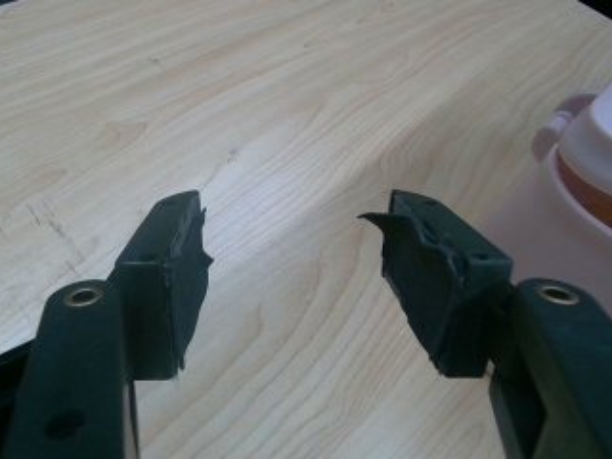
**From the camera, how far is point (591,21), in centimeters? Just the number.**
52.4

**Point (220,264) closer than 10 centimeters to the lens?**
No.

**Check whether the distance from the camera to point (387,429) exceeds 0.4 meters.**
No.

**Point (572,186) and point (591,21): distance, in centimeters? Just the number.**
48.6

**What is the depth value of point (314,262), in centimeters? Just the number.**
27.0

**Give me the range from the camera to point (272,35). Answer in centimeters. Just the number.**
38.3

